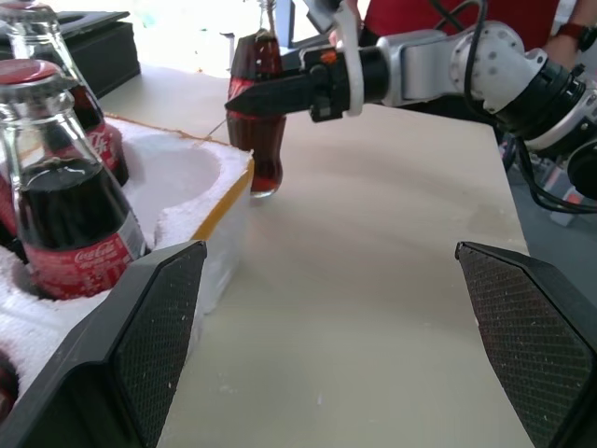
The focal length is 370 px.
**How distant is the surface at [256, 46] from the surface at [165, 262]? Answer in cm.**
26.5 cm

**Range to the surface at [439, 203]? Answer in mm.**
416 mm

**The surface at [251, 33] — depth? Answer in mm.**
293 mm

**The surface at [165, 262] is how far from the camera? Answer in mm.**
79 mm

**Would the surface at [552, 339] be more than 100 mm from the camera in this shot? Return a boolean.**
false

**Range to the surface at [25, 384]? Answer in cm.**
13.5 cm

